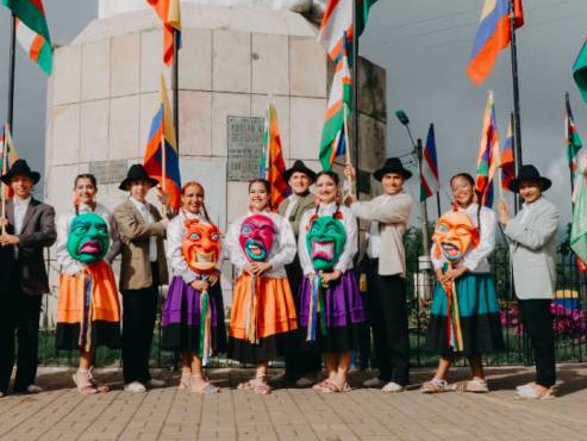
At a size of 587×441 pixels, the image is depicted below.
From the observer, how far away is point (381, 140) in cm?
1351

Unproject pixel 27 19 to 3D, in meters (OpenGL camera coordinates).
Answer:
(-3.12, 2.36, -9.38)

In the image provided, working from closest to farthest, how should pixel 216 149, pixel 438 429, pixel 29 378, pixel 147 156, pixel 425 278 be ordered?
pixel 438 429 → pixel 29 378 → pixel 147 156 → pixel 216 149 → pixel 425 278

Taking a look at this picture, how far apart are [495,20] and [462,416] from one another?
208 inches

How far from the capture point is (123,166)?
11.8m

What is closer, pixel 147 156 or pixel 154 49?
pixel 147 156

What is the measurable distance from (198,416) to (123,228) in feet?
7.03

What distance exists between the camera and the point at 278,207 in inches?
362

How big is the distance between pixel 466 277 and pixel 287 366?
77.3 inches

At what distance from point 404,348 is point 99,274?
2838mm

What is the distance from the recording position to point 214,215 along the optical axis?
11.5 metres

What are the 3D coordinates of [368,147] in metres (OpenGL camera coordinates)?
(1.19, 1.17, -13.08)

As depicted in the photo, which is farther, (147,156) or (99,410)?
(147,156)

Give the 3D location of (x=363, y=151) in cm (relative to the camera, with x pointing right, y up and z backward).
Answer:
(111, 109, -1297)

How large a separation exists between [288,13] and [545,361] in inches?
292

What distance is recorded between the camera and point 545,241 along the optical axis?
726cm

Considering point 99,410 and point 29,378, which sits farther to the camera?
point 29,378

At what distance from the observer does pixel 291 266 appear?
25.7ft

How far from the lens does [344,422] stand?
5652 millimetres

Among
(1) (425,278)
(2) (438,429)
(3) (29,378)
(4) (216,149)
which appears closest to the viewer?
(2) (438,429)

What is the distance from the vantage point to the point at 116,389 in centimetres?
757

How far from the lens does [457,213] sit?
7.56 meters

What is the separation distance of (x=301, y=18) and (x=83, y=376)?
24.5 ft
